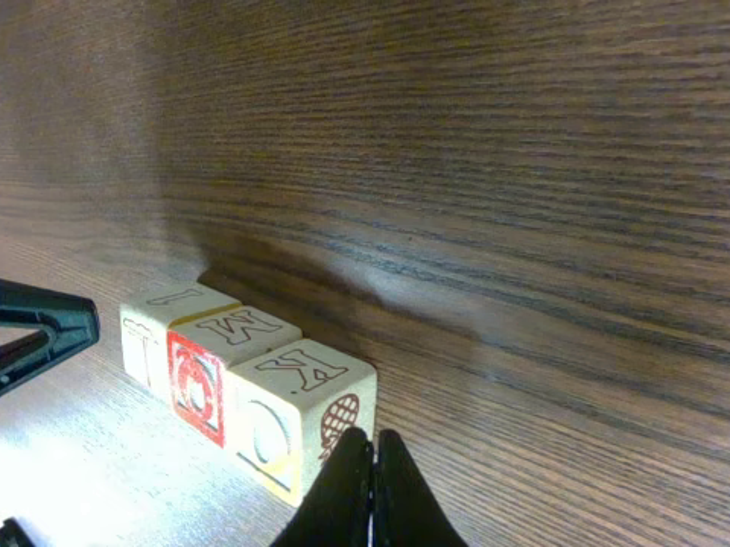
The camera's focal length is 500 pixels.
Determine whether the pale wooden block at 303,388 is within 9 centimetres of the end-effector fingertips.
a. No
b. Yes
b
